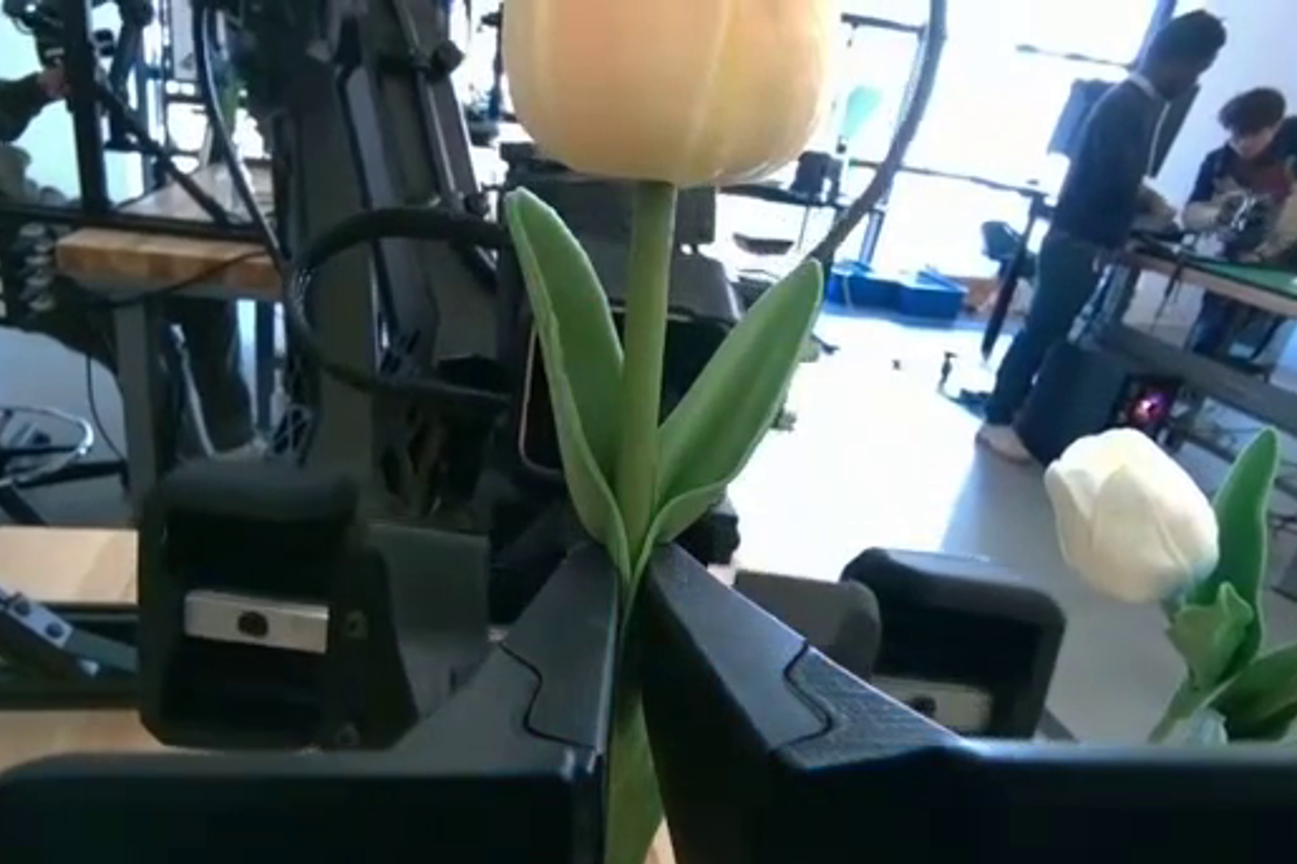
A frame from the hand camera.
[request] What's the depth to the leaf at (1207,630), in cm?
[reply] Approximately 21.3 centimetres.
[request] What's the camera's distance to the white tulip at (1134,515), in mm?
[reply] The depth is 197 millimetres.
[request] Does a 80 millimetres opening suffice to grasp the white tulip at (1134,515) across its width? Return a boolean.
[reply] True
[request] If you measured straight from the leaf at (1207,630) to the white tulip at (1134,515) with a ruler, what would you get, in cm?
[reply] ~4.7 centimetres
